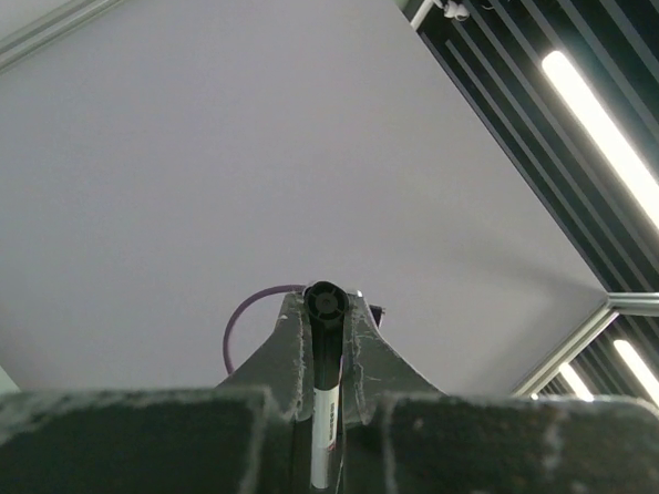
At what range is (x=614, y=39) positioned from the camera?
6.009ft

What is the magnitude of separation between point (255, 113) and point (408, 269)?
0.398m

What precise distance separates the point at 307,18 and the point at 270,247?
1.433ft

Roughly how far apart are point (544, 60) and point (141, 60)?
171.8cm

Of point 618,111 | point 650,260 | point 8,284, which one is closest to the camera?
point 8,284

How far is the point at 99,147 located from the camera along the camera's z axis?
813 millimetres

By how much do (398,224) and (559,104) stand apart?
1.776m

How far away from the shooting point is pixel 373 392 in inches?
2.97

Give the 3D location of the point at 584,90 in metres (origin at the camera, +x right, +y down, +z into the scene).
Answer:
(1.031, -0.634, 1.897)

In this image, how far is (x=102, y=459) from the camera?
0.104ft

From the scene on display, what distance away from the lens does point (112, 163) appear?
0.814m

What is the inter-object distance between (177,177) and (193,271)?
16.6 cm

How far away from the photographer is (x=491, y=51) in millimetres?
2403

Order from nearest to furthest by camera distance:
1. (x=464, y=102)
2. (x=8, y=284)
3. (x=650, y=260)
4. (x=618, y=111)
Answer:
(x=8, y=284) < (x=464, y=102) < (x=618, y=111) < (x=650, y=260)

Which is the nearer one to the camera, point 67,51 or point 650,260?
point 67,51

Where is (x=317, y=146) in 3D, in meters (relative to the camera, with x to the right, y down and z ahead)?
(-0.022, -0.184, 0.875)

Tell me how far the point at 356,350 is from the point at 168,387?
778 mm

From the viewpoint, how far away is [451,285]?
89.3 cm

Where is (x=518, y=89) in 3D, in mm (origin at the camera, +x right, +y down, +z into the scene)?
(959, -799, 2386)

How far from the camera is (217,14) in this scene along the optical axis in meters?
0.865

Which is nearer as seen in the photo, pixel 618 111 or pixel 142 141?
pixel 142 141

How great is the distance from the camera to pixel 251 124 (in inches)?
33.84

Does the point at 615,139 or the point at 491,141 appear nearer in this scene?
the point at 491,141
